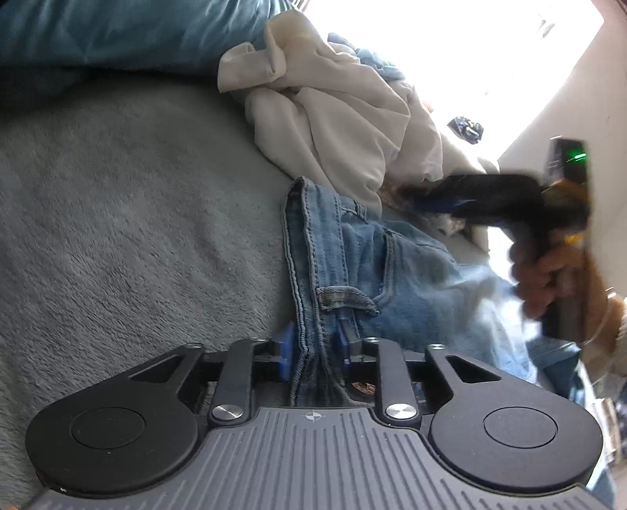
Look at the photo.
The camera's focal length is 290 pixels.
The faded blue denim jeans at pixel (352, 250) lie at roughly 0.221 meters from the camera.
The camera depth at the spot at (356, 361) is 0.099 meters.
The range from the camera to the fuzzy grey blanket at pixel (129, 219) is 0.147 meters.
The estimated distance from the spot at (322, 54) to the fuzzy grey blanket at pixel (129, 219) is 0.301 meters.
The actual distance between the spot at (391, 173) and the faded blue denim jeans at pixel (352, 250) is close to 0.201 meters.
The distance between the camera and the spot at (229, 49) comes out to 0.294 meters.
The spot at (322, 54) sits 0.303 meters from the camera.
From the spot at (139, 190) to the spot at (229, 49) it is 0.255 meters.
